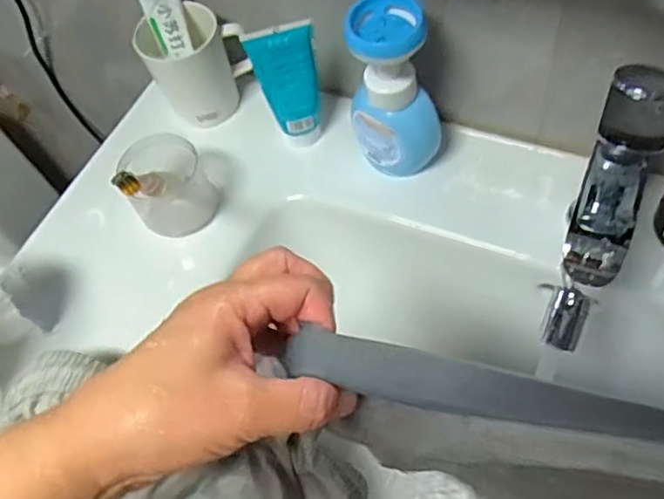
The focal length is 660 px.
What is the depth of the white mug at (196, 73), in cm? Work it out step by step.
Endpoints: (142, 17), (211, 127)
Physical span ≈ 13.4 cm
Span in pixels = √((211 - 142)² + (127 - 17)²) = 130 px
Depth = focal length · physical span / span in pixels = 660 · 13.4 / 130 = 68.0 cm
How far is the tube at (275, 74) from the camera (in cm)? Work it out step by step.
Endpoints: (274, 27), (304, 145)
Physical span ≈ 11.6 cm
Span in pixels = √((304 - 274)² + (145 - 27)²) = 122 px
Depth = focal length · physical span / span in pixels = 660 · 11.6 / 122 = 62.8 cm
